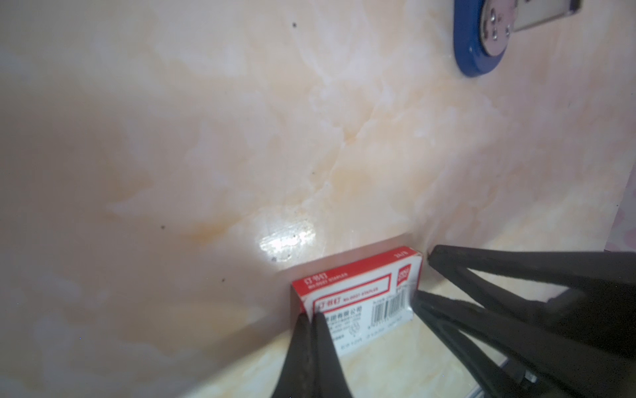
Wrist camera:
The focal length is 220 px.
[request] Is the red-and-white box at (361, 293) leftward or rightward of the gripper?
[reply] right
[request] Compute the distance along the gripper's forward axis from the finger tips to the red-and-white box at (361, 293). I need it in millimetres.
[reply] 11
